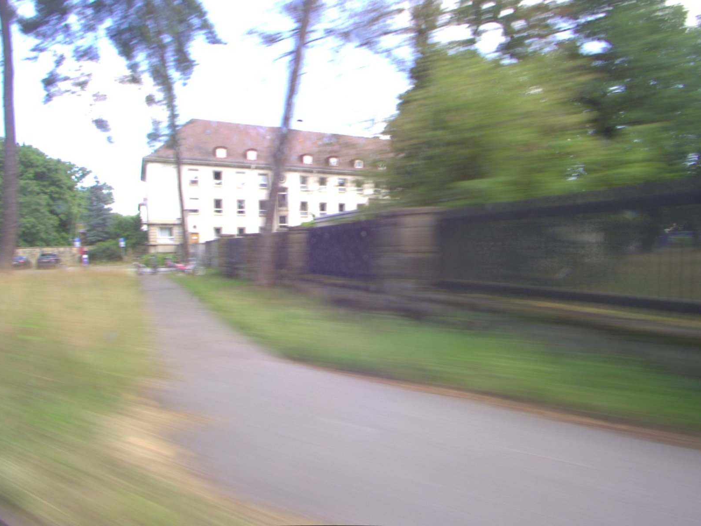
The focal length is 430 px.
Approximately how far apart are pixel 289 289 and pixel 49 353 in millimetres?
8916

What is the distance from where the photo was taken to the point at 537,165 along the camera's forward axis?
1004cm

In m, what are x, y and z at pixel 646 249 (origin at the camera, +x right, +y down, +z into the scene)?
(3.01, -0.13, 4.56)

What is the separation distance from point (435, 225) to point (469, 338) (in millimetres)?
2394

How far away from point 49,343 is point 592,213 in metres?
5.91

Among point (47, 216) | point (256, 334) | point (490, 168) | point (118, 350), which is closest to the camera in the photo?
point (118, 350)

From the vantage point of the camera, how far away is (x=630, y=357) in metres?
4.41

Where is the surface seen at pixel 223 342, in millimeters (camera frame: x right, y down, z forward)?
(-1993, 1191, 6626)

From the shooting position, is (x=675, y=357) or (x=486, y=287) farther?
(x=486, y=287)

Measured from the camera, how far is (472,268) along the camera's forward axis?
6705 millimetres

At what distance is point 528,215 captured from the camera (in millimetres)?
5808

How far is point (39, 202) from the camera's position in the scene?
57.8 meters

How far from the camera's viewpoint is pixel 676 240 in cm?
429

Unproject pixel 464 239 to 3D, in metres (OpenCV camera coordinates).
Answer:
(1.78, -0.35, 6.88)

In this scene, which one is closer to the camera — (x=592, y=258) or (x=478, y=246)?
(x=592, y=258)

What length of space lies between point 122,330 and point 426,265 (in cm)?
502

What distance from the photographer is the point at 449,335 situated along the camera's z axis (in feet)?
18.8

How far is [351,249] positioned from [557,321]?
5889 millimetres

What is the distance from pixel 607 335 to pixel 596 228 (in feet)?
3.85

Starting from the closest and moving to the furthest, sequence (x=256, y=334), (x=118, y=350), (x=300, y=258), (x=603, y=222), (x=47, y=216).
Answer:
(x=118, y=350)
(x=603, y=222)
(x=256, y=334)
(x=300, y=258)
(x=47, y=216)

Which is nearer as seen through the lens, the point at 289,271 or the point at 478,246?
the point at 478,246

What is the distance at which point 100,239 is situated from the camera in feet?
175

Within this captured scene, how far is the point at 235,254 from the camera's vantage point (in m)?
21.9
